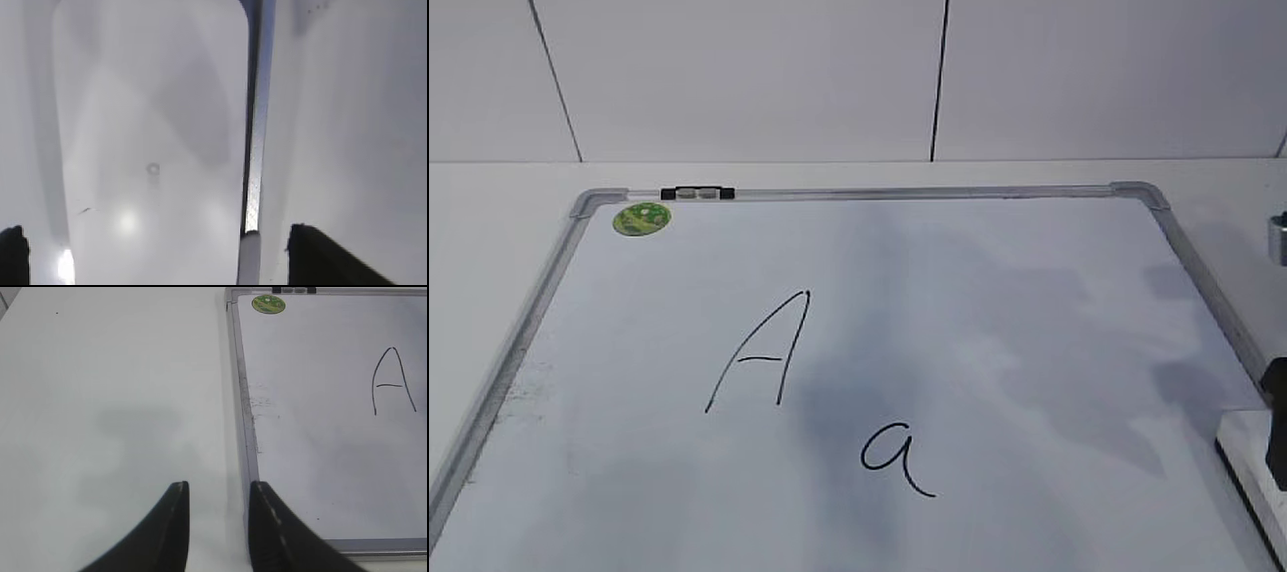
How should the TCP move, along its own three axes, to reach the eraser at pixel [152, 150] (centimetres)?

Left: 0.1 cm; up: 1.4 cm; forward: 4.0 cm.

